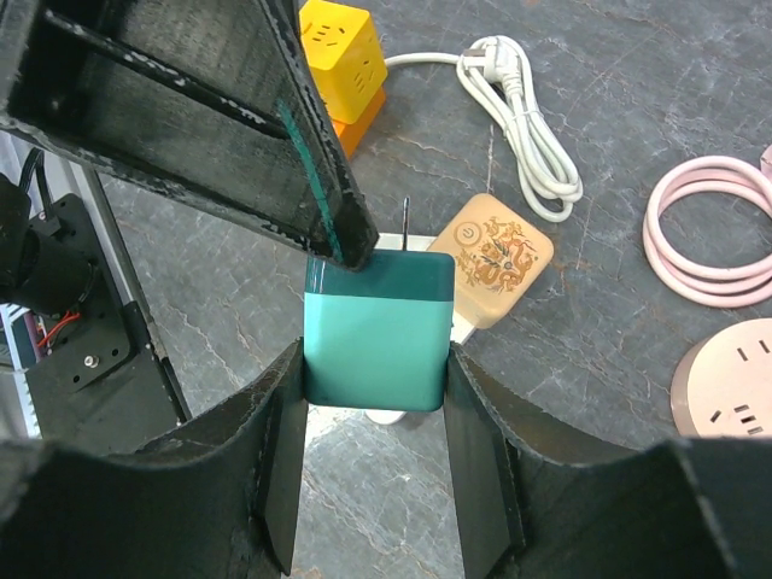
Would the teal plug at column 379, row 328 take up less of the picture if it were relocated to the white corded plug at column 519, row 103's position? Yes.
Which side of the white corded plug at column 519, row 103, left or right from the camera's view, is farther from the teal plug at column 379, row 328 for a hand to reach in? Right.
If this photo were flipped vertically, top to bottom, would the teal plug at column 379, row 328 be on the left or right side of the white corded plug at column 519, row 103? Left.
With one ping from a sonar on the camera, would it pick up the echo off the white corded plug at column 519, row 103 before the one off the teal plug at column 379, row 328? No.
